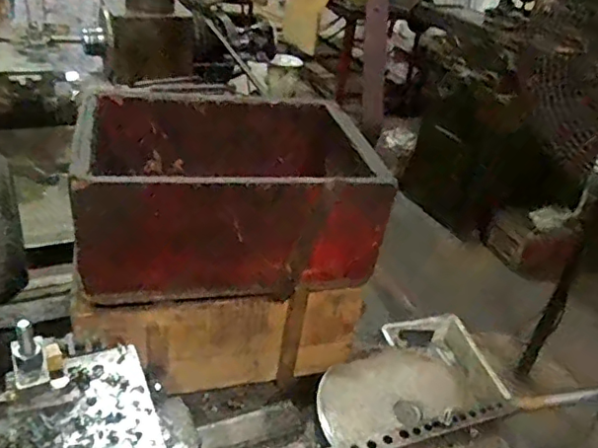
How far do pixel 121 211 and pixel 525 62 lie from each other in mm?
2024

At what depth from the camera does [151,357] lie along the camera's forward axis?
2.288ft

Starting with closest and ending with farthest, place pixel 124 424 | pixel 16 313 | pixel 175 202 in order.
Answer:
pixel 124 424 → pixel 175 202 → pixel 16 313

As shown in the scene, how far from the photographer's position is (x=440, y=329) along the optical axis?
2.870ft

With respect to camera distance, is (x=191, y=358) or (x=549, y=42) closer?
(x=191, y=358)

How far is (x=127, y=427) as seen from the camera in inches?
18.82

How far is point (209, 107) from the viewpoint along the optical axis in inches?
31.03

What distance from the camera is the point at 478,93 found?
7.547 feet

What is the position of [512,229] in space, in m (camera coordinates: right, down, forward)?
(0.914, 0.023, 2.436)

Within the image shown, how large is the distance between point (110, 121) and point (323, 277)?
1.136ft

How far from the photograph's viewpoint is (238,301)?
68.9 cm

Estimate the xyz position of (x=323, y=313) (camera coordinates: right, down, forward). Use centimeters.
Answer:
(3.2, 11.6, 74.2)

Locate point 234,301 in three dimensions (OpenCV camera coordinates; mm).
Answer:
(-78, 93, 686)

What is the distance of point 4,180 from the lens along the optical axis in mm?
663

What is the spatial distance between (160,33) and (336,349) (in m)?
0.846

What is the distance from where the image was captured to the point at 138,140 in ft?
2.548

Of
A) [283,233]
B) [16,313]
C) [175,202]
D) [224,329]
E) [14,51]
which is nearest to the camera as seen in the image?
[175,202]

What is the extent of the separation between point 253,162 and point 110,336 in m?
0.336

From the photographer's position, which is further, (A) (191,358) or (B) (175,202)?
(A) (191,358)

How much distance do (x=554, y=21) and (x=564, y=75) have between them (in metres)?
0.308

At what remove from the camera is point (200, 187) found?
58.4 centimetres

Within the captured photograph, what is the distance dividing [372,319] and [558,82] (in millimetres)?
1873
